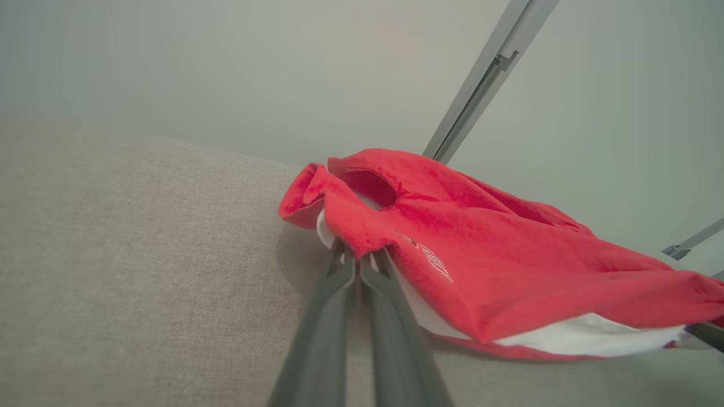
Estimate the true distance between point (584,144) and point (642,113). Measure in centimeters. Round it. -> 12cm
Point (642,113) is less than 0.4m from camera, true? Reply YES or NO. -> NO
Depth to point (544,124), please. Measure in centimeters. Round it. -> 58cm
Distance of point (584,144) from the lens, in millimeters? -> 615mm
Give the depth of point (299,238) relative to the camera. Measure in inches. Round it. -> 8in
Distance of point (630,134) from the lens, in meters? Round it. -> 0.59m
